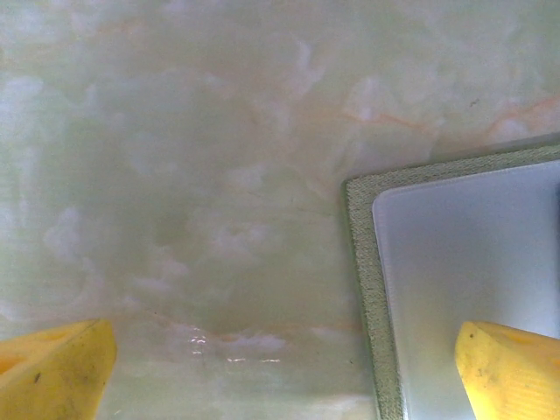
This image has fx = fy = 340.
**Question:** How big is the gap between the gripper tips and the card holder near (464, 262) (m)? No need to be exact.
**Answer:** 0.05 metres

